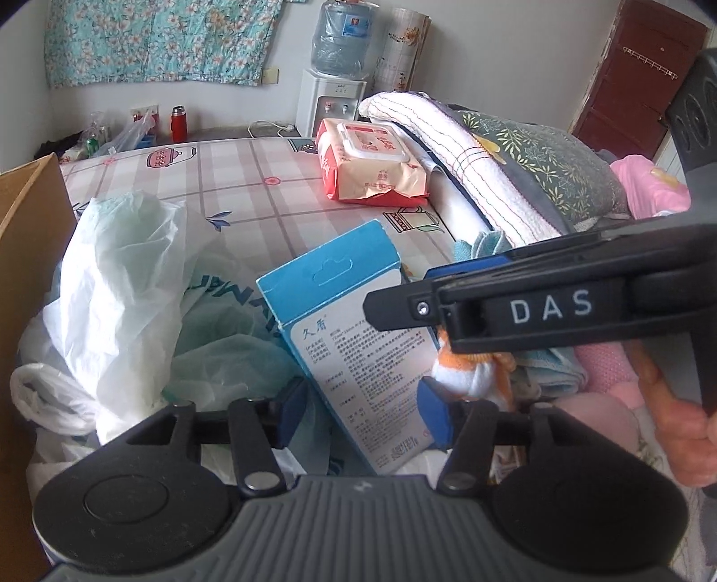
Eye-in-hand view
The range from the camera to point (263, 27) is one hundred sixteen centimetres.
In camera coordinates, point (237, 181) has a depth of thirty-seven centimetres.
As for point (537, 193) and point (309, 148), the farther away is point (309, 148).
Seen from the camera, point (382, 142) lies at a depth of thirty-eight centimetres.
From point (545, 216) to point (528, 226) it is three centimetres.
From where the picture was taken, point (545, 216) is about thirty-one centimetres away.
